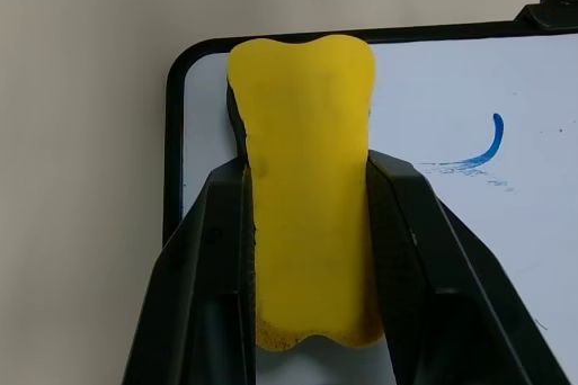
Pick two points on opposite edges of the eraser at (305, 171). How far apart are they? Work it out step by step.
Real span ≈ 6.1 cm
Edges: (300, 44), (313, 334)
Span in the image = √((313 − 300)² + (334 − 44)²) = 290 px
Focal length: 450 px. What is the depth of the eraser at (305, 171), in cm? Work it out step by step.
Distance from the camera = focal length × real span ÷ span in the image = 450 × 6.1 ÷ 290 = 9.5 cm
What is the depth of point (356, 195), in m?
0.091
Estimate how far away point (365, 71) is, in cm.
10.6
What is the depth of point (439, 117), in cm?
11.3
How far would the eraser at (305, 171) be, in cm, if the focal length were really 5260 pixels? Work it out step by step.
Distance from the camera = focal length × real span ÷ span in the image = 5260 × 6.1 ÷ 290 = 110.6 cm
